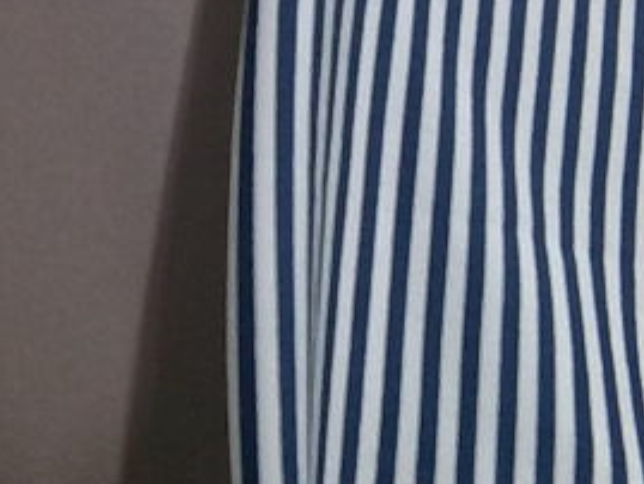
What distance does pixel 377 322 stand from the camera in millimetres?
186

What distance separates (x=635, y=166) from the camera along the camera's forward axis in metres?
0.219

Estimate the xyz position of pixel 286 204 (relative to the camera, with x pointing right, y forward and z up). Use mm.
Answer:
(-5, 169, 6)

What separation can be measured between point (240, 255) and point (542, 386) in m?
0.059

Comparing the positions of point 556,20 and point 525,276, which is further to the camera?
point 556,20

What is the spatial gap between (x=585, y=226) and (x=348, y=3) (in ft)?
0.199

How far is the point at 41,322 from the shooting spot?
17.3 centimetres

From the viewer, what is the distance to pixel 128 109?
0.598ft

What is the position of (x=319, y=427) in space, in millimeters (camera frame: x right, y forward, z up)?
(0, 178, -30)

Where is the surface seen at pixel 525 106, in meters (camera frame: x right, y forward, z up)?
(0.037, 0.210, 0.025)

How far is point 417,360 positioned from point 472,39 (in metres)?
0.060

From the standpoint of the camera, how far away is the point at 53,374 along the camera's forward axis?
0.172 meters

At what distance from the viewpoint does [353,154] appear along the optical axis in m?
0.190

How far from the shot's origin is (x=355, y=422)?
181 millimetres

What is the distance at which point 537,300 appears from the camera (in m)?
0.196

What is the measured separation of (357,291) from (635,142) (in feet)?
0.228

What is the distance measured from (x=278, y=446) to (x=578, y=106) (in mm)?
96

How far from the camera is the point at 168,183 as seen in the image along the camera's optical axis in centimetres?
18.3

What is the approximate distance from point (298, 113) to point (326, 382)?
1.72 inches
